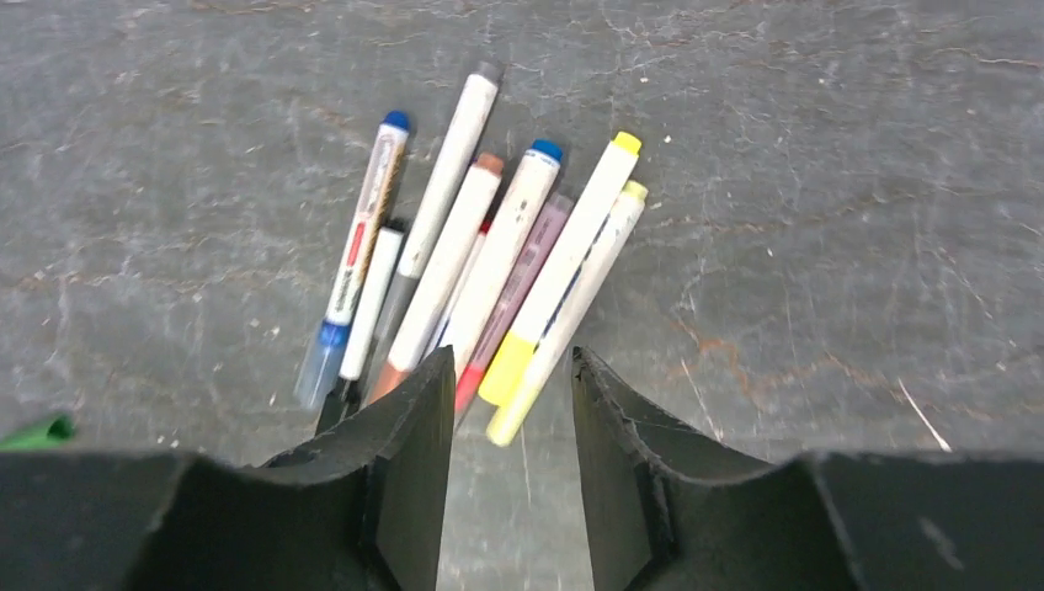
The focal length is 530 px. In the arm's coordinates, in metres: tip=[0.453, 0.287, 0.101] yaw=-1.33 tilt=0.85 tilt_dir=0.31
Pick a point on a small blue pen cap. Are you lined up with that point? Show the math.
Small blue pen cap: pixel (546, 147)
Going straight down, the gripper lands at: (528, 330)
Offset right in the image ≈ 0.007 m
Offset up in the image ≈ 0.074 m
Image right, in the arm's axes = (cos(yaw), sin(yaw)) = (cos(-1.33), sin(-1.33)) = (0.238, -0.971)
Image up, in the arm's axes = (-sin(yaw), cos(yaw)) = (0.971, 0.238)
Move = offset right × image right + offset up × image up = 0.007 × (0.238, -0.971) + 0.074 × (0.971, 0.238) = (0.074, 0.011) m
Goal = tip + move = (0.453, 0.287) + (0.074, 0.011) = (0.527, 0.298) m
Length of the move = √(0.074² + 0.011²) = 0.075 m
Lined up (within 0.02 m)? 0.075 ≥ 0.02, so no
